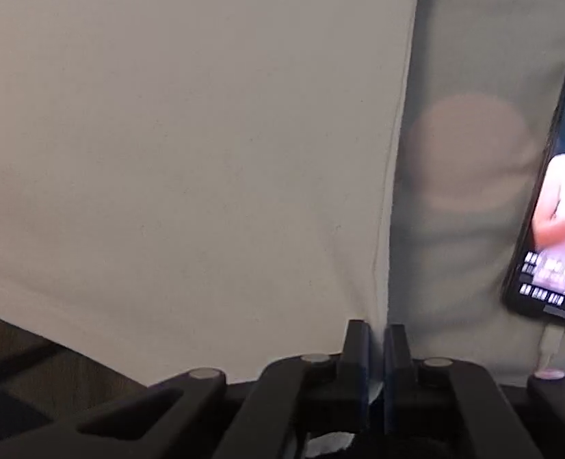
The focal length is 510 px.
How far off is the spot at x=254, y=267 from whoever took this picture?
1) 99 mm
2) 270 mm
3) 60 mm
4) 163 mm
-> 2
Roughly how far is the spot at x=35, y=189 from the spot at x=77, y=207 in the actual scene?
1) 16 mm
2) 39 mm
3) 25 mm
-> 2
please estimate depth for the spot at x=35, y=189
1) 310 mm
2) 538 mm
-> 1
Depth estimate for the spot at x=258, y=258, please.
1) 519 mm
2) 76 mm
3) 145 mm
4) 274 mm
-> 4
Give me the direct distance from the spot at x=470, y=132 to the spot at x=85, y=287.
1) 113 mm
2) 235 mm
-> 2
Could you estimate how far the spot at x=470, y=132 is from the camera?
1) 154 mm
2) 270 mm
3) 51 mm
4) 88 mm
-> 2
How far into the scene is the spot at x=85, y=287, counting from the camera?
1) 127 mm
2) 277 mm
-> 2
